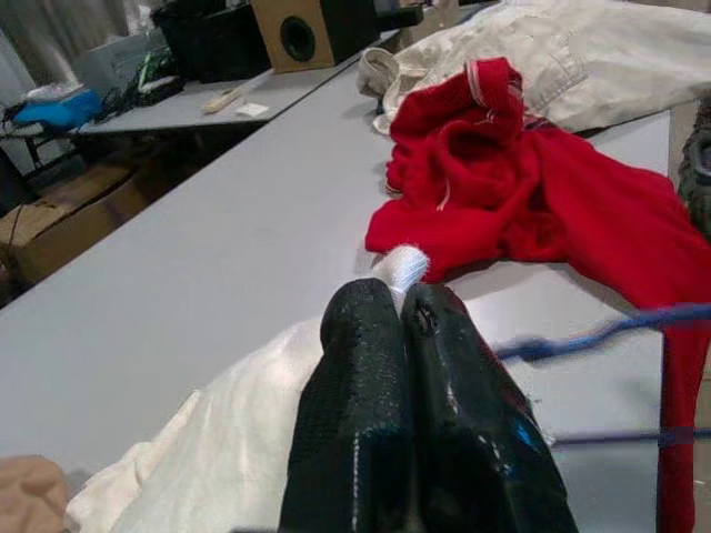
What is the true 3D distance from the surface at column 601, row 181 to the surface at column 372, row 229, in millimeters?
The distance separating the surface at column 601, row 181 and the surface at column 372, row 229 is roughly 222 millimeters.
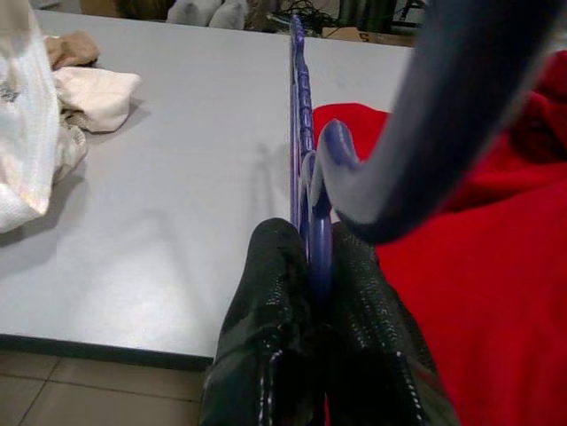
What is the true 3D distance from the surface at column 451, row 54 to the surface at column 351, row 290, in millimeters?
The distance separating the surface at column 451, row 54 and the surface at column 351, row 290 is roughly 41 millimeters.
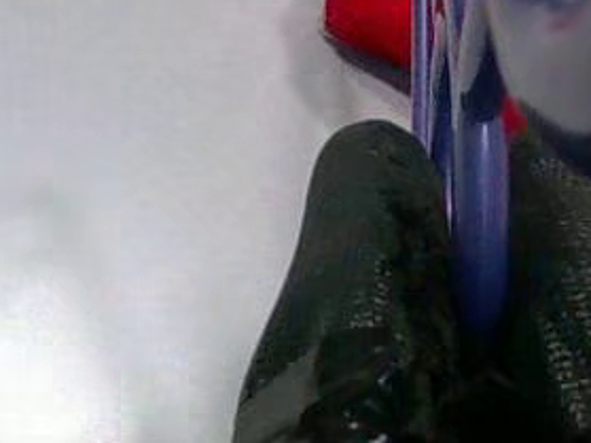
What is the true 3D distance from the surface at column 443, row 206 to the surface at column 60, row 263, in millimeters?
The distance separating the surface at column 443, row 206 and the surface at column 60, row 263 is roughly 185 millimeters.
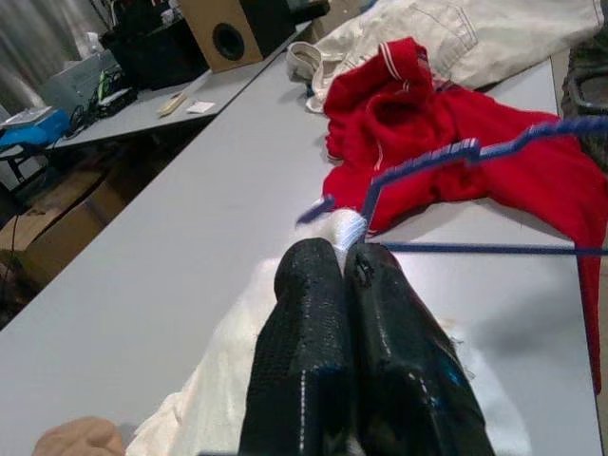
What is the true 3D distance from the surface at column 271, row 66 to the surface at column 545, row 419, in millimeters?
The distance separating the surface at column 271, row 66 and the surface at column 545, row 419 is roughly 1038 millimeters.
